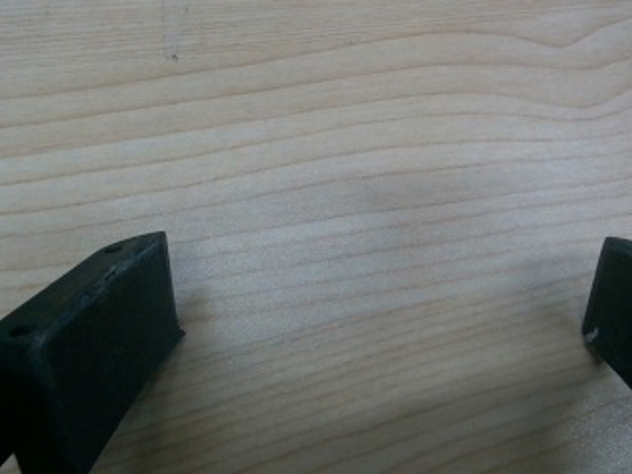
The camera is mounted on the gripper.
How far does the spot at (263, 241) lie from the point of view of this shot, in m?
0.107
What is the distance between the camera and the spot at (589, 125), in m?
0.117
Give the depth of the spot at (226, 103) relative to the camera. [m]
0.126
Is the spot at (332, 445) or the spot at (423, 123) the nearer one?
spot at (332, 445)
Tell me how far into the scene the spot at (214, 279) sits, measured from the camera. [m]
0.103
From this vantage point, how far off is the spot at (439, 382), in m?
0.091
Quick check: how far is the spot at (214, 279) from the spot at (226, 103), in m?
0.054
